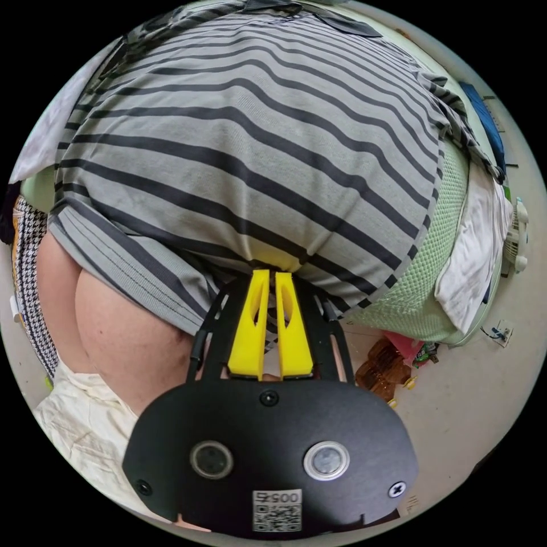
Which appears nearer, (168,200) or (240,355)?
(240,355)

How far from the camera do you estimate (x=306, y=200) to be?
98mm

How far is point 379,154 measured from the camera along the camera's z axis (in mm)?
83

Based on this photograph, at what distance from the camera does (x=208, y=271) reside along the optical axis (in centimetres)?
14.5

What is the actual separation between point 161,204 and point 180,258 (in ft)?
0.148

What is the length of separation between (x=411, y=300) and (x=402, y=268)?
7.2 cm

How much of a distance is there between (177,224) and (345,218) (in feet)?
0.391

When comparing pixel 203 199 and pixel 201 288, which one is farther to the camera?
pixel 201 288

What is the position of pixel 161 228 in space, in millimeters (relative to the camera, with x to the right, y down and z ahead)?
(-85, -37, 98)

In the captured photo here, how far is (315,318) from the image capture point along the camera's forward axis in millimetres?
81

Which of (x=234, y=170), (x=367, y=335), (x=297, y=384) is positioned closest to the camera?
(x=297, y=384)

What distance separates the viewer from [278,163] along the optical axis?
0.291 feet

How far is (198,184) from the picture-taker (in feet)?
0.284

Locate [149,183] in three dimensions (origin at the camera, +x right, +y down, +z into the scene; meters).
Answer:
(-0.095, -0.071, 0.084)

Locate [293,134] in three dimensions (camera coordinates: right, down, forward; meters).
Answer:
(0.012, -0.097, 0.082)

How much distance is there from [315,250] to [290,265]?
27 millimetres

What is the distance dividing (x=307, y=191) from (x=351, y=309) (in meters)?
0.120

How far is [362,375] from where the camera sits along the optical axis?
31.20 inches

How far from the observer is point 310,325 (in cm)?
7.7

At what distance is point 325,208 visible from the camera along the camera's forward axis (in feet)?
0.327

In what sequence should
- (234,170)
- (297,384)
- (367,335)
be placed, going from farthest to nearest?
(367,335)
(234,170)
(297,384)

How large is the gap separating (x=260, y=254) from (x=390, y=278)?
0.118 metres

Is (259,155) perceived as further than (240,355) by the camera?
Yes
